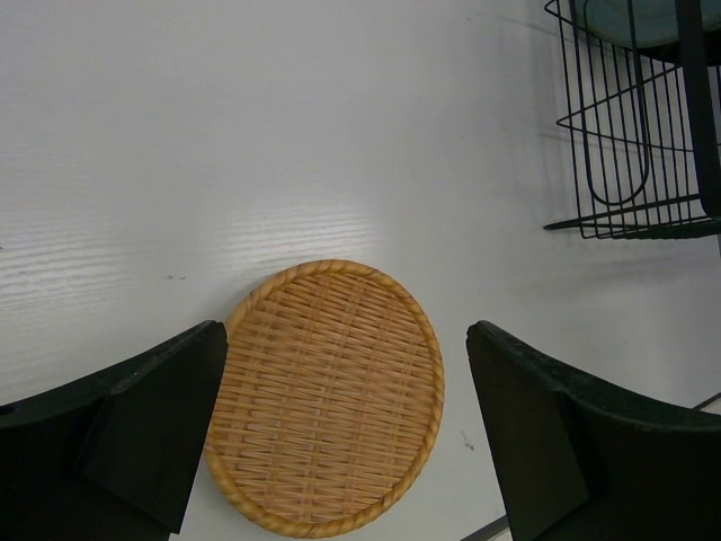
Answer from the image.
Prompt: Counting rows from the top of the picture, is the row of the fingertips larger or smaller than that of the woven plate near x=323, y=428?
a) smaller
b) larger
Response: a) smaller

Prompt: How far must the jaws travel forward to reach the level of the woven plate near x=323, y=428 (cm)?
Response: 2.2 cm.

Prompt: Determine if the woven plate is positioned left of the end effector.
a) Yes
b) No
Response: a) Yes

